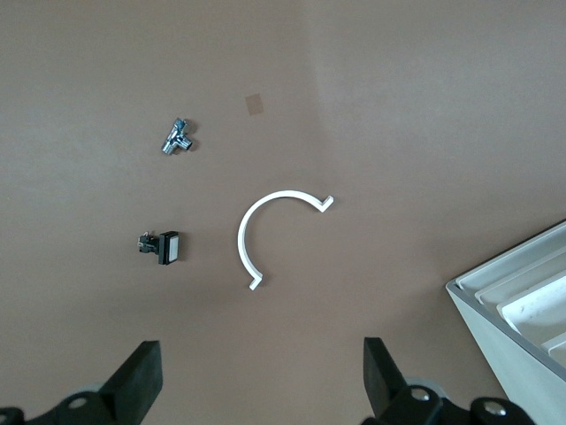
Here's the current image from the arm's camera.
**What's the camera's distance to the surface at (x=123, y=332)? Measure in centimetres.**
Around 60.1 centimeters

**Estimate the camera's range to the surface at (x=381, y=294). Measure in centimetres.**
Around 58.0 centimeters

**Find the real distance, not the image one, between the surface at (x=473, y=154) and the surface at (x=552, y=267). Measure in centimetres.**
Around 19.7 centimeters

